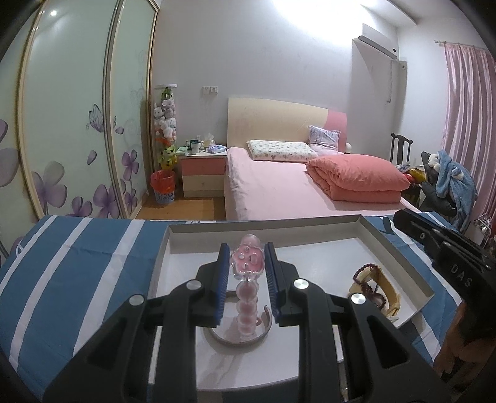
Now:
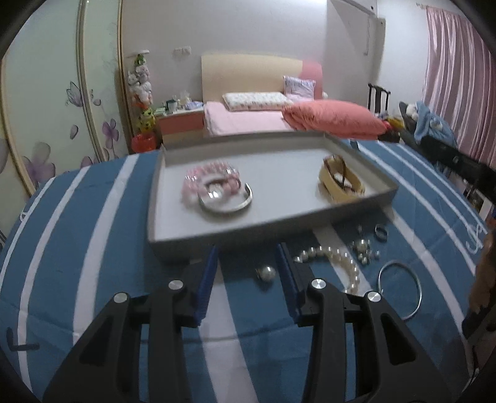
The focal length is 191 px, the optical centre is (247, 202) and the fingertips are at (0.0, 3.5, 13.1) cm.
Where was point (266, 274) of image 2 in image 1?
out of view
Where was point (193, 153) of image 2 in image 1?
[203, 238]
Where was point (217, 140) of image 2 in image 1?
[232, 227]
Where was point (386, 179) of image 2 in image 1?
[423, 283]
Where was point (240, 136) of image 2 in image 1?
[260, 223]
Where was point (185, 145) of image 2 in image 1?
[196, 226]
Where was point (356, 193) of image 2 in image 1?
[388, 310]
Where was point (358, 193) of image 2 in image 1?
[392, 312]
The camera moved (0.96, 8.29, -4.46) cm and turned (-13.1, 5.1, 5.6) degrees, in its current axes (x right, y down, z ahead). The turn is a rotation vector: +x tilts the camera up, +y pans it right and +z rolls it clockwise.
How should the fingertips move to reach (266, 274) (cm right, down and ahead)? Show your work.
In image 1: out of view, so can't triangulate
Estimated depth ≈ 15.2 cm
Right of the camera ≈ 1.6 cm
Down from the camera ≈ 6.1 cm
Offset = (right, down, depth) − fingertips = (1.6, 6.1, 15.2) − (0.0, 3.5, 13.1) = (1.6, 2.6, 2.1) cm
Between the fingers? no
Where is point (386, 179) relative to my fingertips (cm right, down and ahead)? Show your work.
In image 1: (423, 283)
Lens distortion: too large to triangulate
Estimated depth ≈ 24.1 cm
Right of the camera ≈ 21.9 cm
Down from the camera ≈ -3.6 cm
Offset = (right, down, depth) − fingertips = (21.9, -3.6, 24.1) − (0.0, 3.5, 13.1) = (21.9, -7.1, 11.0) cm
Between the fingers? no
